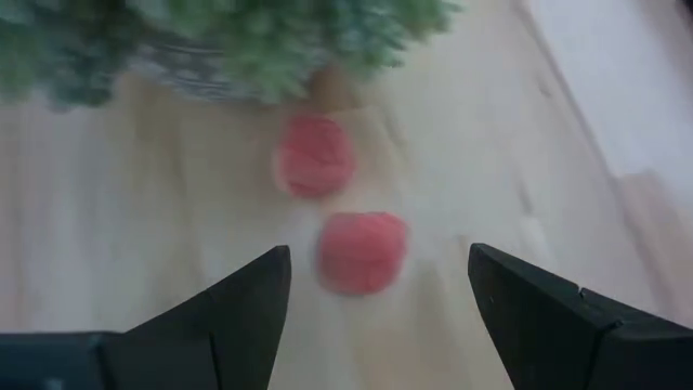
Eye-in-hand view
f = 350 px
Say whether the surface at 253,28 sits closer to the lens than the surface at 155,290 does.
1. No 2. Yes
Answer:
2.
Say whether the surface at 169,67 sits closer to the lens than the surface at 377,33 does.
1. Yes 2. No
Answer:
2.
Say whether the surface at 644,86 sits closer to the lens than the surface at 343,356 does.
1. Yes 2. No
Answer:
2.
